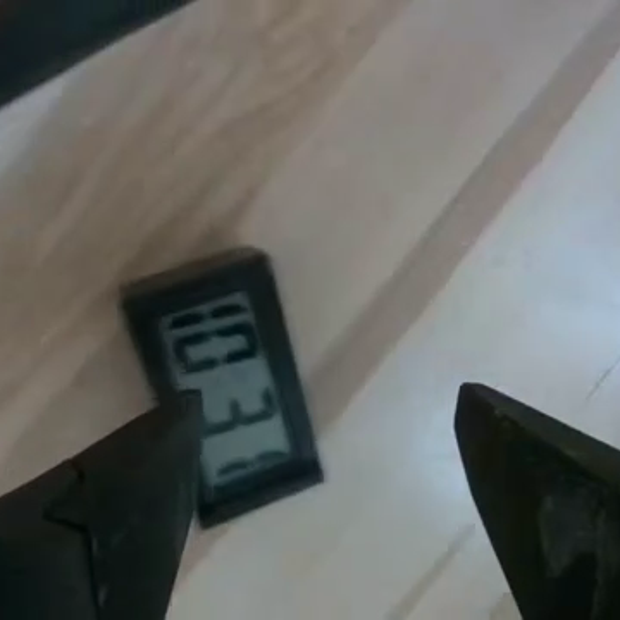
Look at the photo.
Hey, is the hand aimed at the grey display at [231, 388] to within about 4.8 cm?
yes
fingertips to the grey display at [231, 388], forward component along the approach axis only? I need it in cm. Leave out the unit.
2
